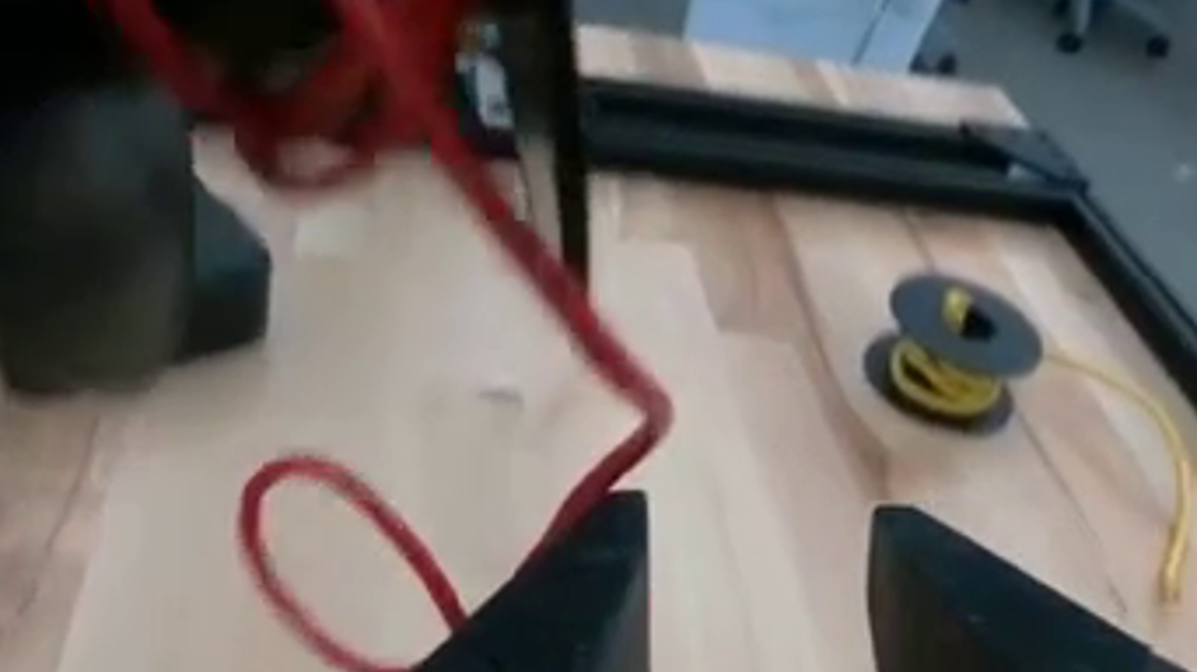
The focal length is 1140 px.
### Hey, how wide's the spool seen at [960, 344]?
52 mm or so.

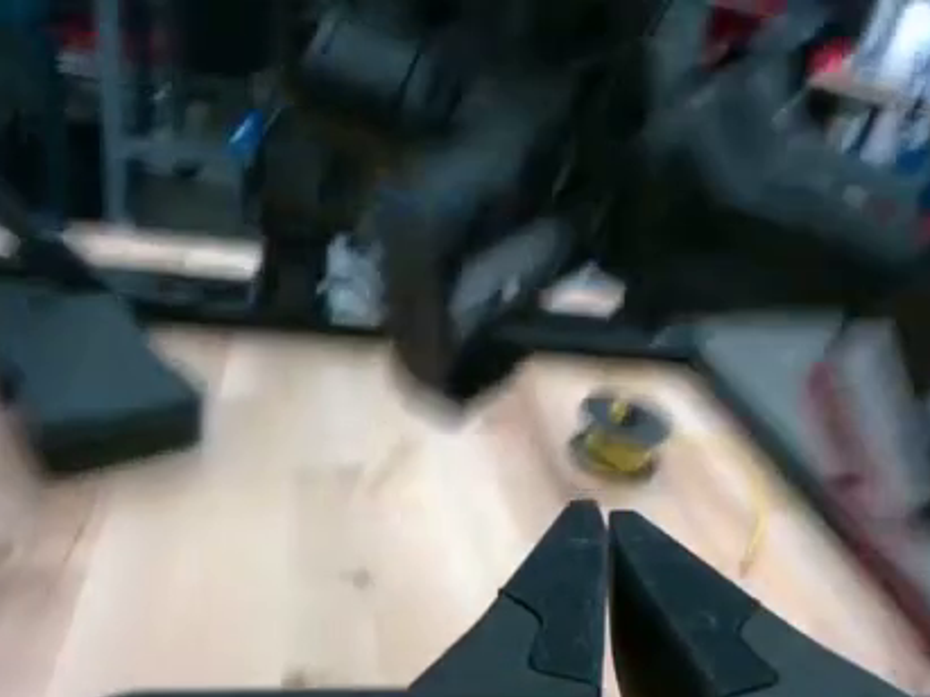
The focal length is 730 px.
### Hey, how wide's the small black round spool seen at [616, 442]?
53 mm or so.

